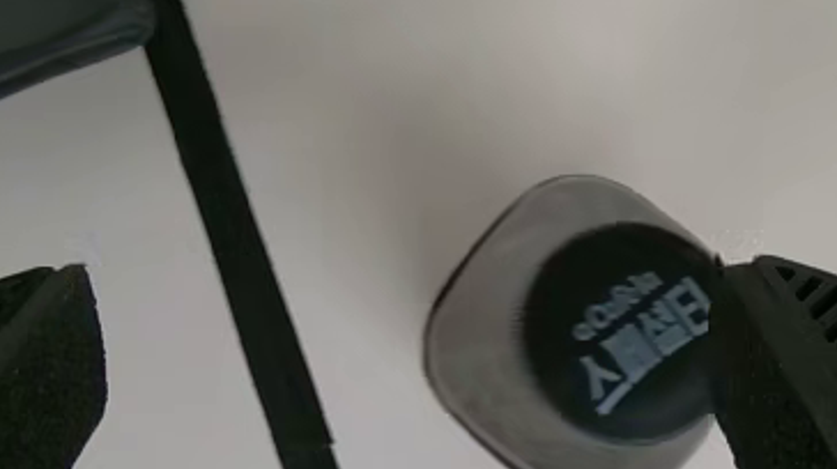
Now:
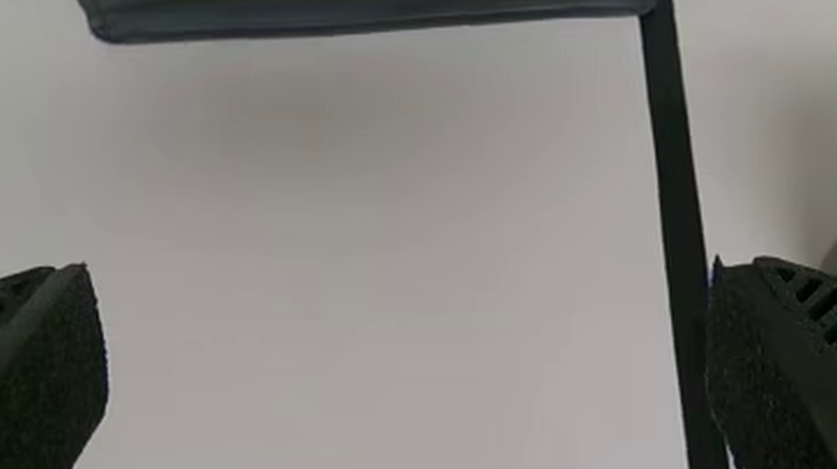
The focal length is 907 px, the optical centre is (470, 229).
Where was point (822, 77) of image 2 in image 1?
[409, 57]
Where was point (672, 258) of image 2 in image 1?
[267, 387]
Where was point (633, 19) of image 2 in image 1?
[137, 50]
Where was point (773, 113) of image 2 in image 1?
[355, 133]
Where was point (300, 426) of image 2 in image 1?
out of view
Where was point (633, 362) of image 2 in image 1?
out of view
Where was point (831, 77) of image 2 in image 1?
[421, 53]
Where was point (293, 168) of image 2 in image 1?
out of view
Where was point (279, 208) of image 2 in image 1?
out of view
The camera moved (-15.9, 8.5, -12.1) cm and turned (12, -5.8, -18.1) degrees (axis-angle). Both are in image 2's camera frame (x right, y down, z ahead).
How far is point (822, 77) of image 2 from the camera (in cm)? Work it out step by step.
In image 1: (409, 57)
Lens distortion: small
Corrected for the turn = (409, 57) rotated by (-12, 5.8, 18.1) degrees = (526, 250)
Parallax in x = 526 - 822 = -296 px
Pixels from centre = 526 - 470 = 56 px
Depth = (focal length × move right - pixels from centre × move ahead) / parallax = (907 × (-15.9) - 56 × (-12.1)) / (-296) = (-14421.3 - (-677.6)) / (-296) = -13743.7 / (-296) = 46.4 cm
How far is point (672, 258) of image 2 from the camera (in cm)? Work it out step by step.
In image 1: (267, 387)
Lens distortion: small
Corrected for the turn = (267, 387) rotated by (-12, 5.8, 18.1) degrees = (282, 524)
Parallax in x = 282 - 672 = -390 px
Pixels from centre = 282 - 470 = -188 px
Depth = (focal length × move right - pixels from centre × move ahead) / parallax = (907 × (-15.9) - (-188) × (-12.1)) / (-390) = (-14421.3 - 2274.8) / (-390) = -16696.1 / (-390) = 42.8 cm
